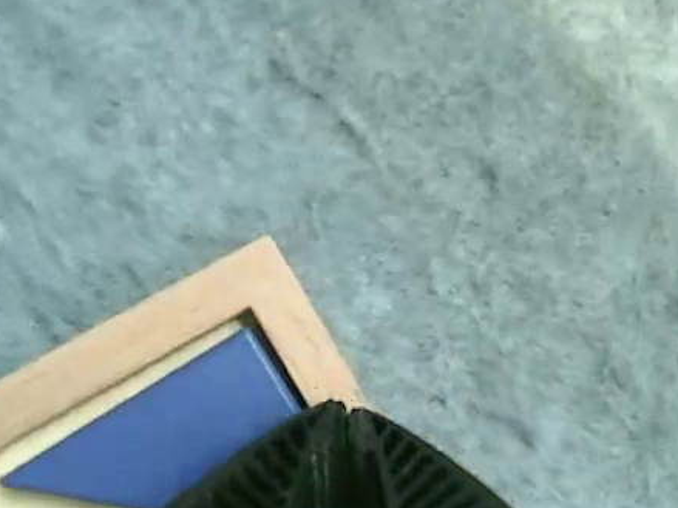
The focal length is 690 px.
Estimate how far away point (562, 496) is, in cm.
14.2
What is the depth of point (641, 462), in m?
0.146
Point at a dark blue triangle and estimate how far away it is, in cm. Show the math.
Position in the image: (167, 437)
Opposite edges: (74, 496), (276, 371)
Size in pixels = √((276 − 74)² + (496 − 371)²) = 238 px
True size ≈ 3.9 cm
Distance from the camera = focal length × true size ÷ size in pixels = 690 × 3.9 ÷ 238 = 11.3 cm
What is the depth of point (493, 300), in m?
0.143
